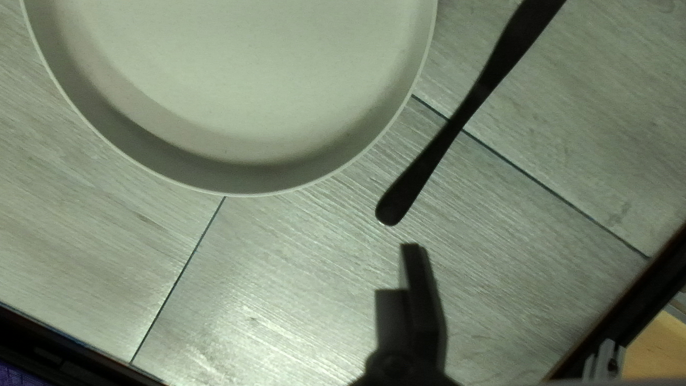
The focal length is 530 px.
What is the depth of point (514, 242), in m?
0.41
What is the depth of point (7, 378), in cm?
44.2
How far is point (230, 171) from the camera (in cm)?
37.8
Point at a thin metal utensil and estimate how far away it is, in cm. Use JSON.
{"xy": [403, 190], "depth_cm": 39.2}
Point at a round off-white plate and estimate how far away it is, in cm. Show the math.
Position in the image: (243, 92)
Edges: (67, 97), (407, 97)
Apparent span = 407 - 67 = 340 px
True span ≈ 22.2 cm
Distance = focal length * true span / apparent span = 530 * 22.2 / 340 = 34.6 cm
